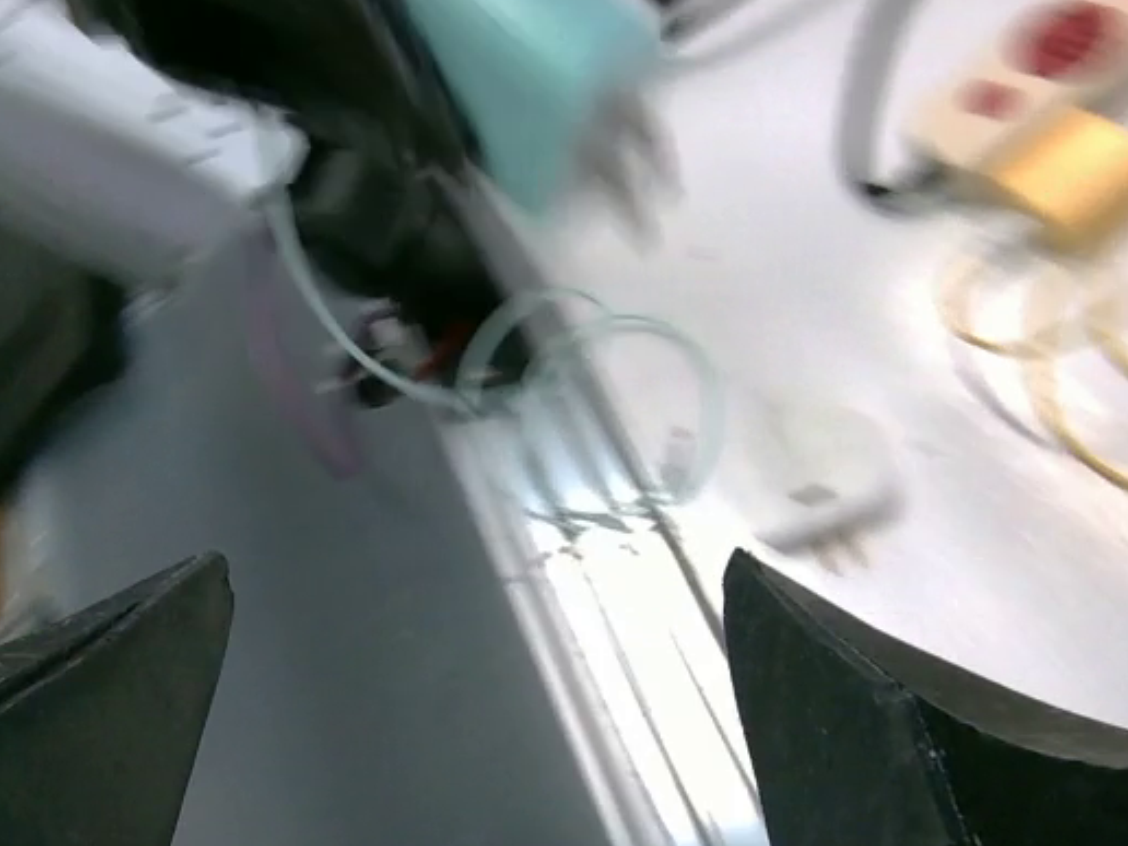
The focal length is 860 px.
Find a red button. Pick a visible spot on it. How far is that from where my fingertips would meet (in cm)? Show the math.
Where the fingertips would meet: pixel (471, 575), depth ≈ 14.9 cm
Red button: pixel (1070, 40), depth ≈ 36.5 cm
Forward = object depth - fingertip depth = 36.5 - 14.9 = 21.6 cm
Right of the fingertips ≈ 24.9 cm
Down from the fingertips ≈ -20.2 cm
Distance = √(forward² + right² + down²) = √(21.6² + 24.9² + (-20.2)²) = 38.7 cm
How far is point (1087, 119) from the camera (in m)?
0.35
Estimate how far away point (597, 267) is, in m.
0.52
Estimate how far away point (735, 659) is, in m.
0.14
